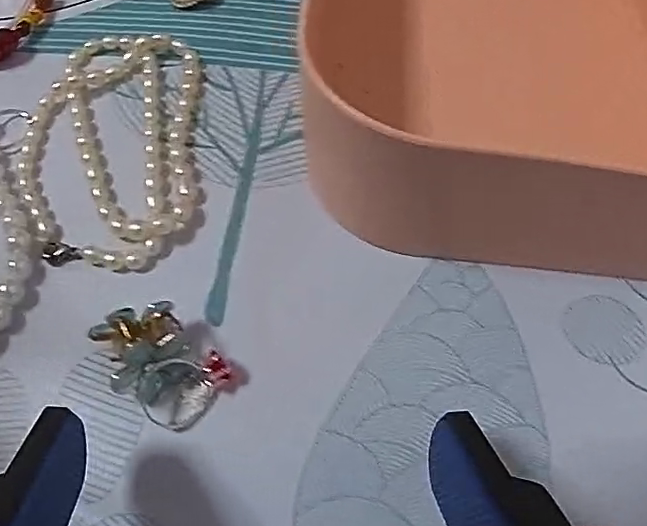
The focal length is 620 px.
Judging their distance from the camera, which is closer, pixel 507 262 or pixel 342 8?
pixel 507 262

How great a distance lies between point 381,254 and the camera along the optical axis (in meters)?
0.16

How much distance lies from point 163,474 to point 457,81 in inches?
5.61

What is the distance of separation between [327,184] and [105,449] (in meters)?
0.08

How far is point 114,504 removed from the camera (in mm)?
127

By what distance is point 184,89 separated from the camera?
180 mm

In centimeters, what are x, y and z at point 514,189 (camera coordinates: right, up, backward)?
(4.1, 1.6, -12.7)

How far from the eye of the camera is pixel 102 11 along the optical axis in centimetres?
20.4

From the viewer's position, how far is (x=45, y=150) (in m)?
0.17

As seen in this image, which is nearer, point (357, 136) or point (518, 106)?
point (357, 136)

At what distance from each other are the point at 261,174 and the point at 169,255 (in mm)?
34

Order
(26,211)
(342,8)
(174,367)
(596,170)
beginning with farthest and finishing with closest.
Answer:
(342,8) > (26,211) > (174,367) > (596,170)

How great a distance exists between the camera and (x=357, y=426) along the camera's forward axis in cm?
13.8

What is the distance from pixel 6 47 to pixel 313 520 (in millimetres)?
184

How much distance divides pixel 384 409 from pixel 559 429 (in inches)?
1.73

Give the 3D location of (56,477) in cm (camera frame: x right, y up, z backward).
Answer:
(-4.6, -3.8, -9.5)

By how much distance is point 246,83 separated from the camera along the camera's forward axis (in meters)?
0.18

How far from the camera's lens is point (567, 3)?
0.21 m

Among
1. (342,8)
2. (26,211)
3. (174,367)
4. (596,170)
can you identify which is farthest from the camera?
(342,8)

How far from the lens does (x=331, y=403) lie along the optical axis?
14.0 cm

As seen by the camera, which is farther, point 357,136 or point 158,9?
point 158,9

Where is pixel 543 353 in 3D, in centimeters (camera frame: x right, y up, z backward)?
(5.6, -2.2, -14.7)

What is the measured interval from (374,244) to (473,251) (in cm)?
2.6
